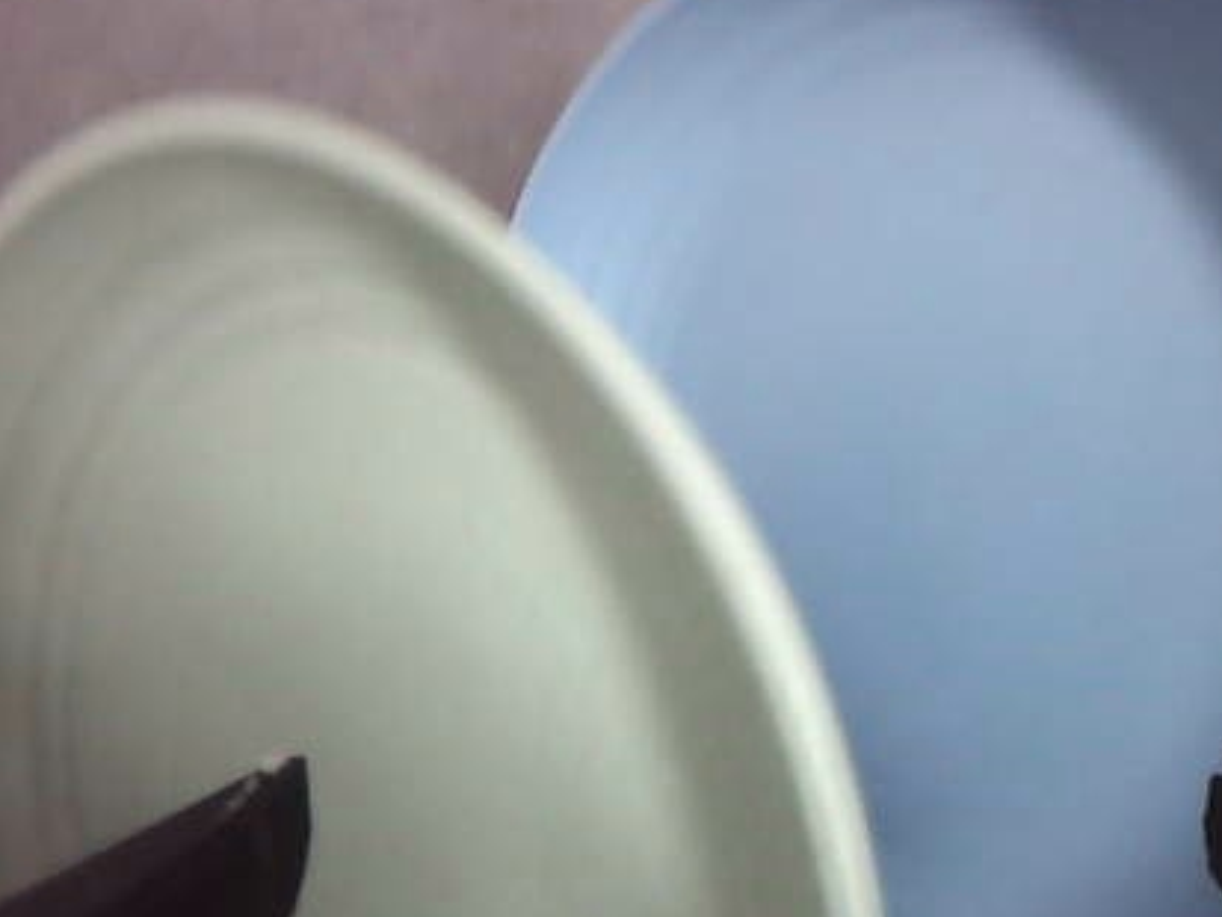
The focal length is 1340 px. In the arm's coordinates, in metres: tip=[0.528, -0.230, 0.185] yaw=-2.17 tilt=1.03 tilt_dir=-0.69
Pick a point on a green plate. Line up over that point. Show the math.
Green plate: at (362, 672)
Going straight down, the gripper lands at: (744, 874)
Gap right in the picture ≈ -0.050 m
Gap up in the picture ≈ 0.040 m
Picture right, in the arm's axes = (cos(yaw), sin(yaw)) = (cos(-2.17), sin(-2.17)) = (-0.564, -0.826)
Picture up, in the arm's axes = (-sin(yaw), cos(yaw)) = (0.826, -0.564)
Move = gap right · picture right + gap up · picture up = -0.050 · (-0.564, -0.826) + 0.040 · (0.826, -0.564) = (0.061, 0.019) m
Target = tip + move = (0.528, -0.230) + (0.061, 0.019) = (0.589, -0.211) m
Length of the move = √(0.061² + 0.019²) = 0.064 m
Lined up to begin with (within 0.02 m)? 0.064 ≥ 0.02, so no
